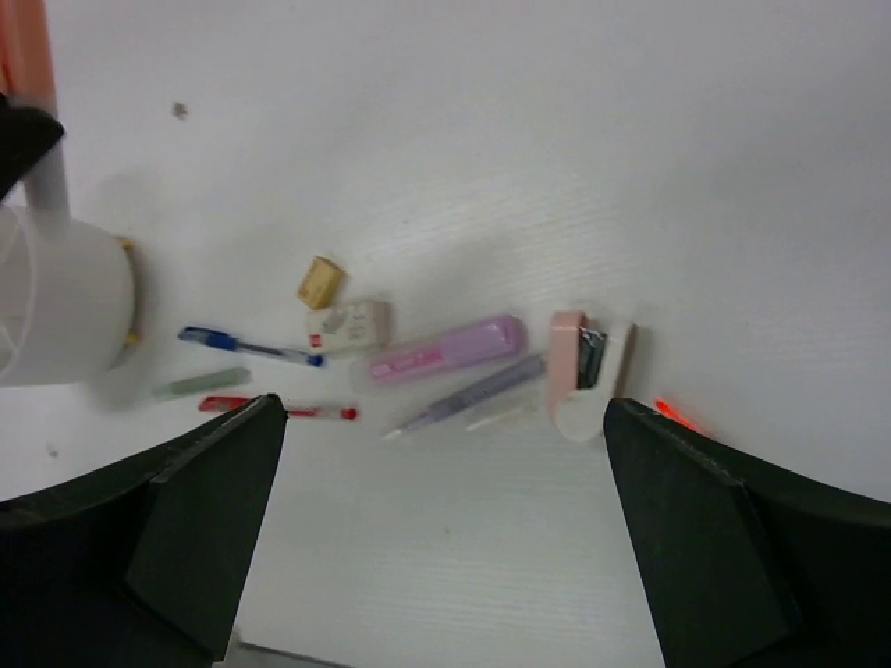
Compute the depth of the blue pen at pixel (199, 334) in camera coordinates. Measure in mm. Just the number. 435
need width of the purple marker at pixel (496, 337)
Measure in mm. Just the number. 20
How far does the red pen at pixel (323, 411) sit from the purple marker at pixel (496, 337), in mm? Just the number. 143
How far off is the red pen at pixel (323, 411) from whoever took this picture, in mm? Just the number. 378
